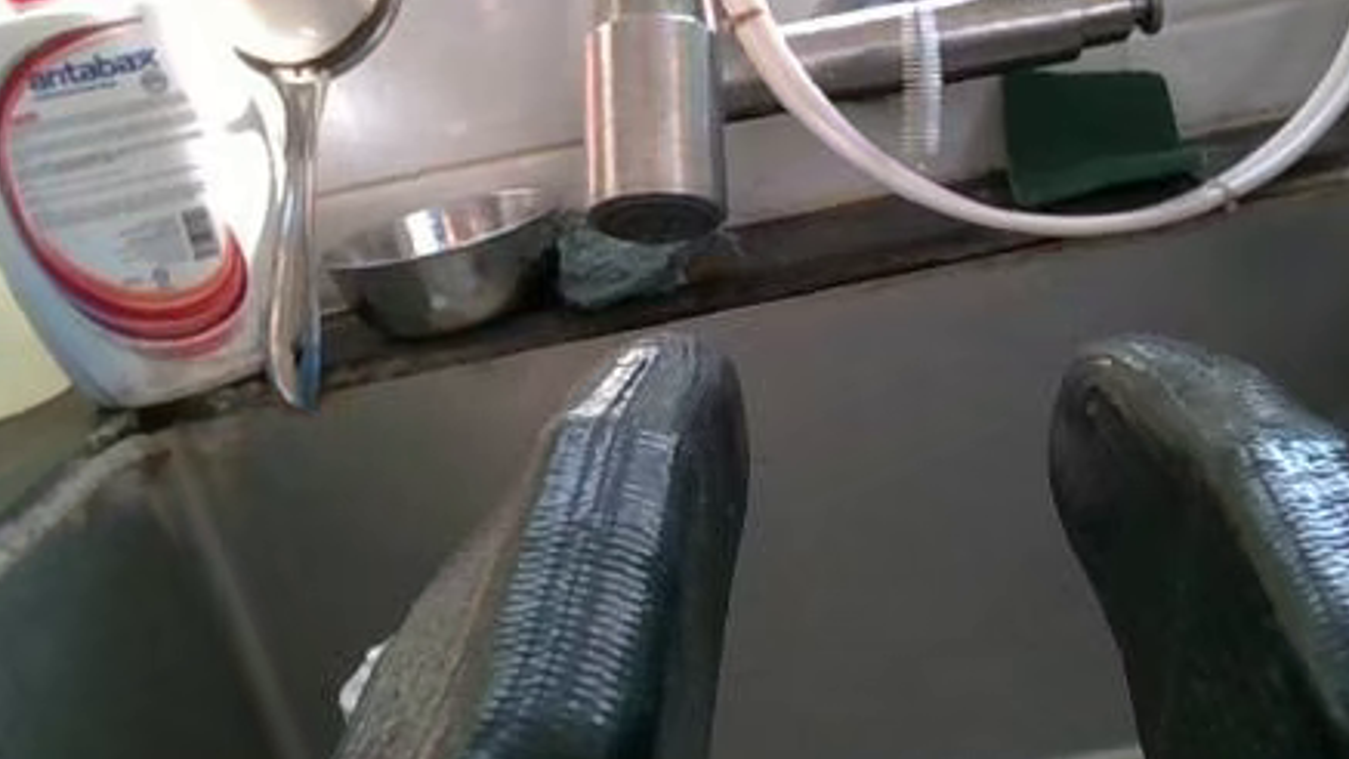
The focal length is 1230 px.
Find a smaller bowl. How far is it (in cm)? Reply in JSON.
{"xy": [455, 266], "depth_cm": 41.8}
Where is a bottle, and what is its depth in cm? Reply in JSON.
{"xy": [118, 149], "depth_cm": 39.7}
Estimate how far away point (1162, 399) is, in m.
0.083
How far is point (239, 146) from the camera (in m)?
0.416
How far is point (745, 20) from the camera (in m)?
0.400
